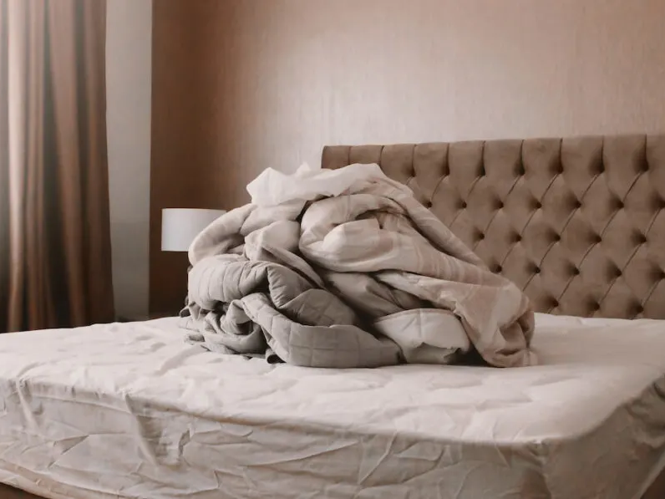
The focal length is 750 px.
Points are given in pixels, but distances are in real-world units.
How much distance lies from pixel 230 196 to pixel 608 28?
186 centimetres

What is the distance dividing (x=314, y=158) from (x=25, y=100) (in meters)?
1.23

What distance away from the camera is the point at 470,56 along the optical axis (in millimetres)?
2988

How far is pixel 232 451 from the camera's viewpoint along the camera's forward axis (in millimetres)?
1148

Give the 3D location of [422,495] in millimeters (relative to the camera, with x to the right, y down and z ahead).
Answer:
(120, 328, 1009)

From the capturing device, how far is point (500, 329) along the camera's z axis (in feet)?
5.30

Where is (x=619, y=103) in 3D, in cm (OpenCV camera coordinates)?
(101, -52, 268)

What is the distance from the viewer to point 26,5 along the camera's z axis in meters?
3.05

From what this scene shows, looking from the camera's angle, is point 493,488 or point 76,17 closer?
point 493,488

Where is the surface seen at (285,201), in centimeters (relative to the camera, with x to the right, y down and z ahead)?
(-11, -12, 182)

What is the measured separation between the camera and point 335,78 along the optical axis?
333 cm

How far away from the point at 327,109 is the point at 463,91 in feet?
2.11

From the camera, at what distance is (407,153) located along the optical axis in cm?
300

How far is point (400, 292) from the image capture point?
1.61 m

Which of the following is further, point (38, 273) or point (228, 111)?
point (228, 111)

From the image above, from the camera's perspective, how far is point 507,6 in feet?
9.55

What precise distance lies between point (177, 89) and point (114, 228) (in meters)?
0.78

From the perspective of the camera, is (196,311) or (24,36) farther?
(24,36)

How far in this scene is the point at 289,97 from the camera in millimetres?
3466

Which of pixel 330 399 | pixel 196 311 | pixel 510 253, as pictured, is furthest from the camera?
pixel 510 253

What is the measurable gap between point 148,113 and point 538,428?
3049 millimetres

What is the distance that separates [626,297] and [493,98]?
91 centimetres

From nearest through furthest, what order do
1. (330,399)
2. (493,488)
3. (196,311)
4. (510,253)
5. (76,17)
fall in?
(493,488), (330,399), (196,311), (510,253), (76,17)
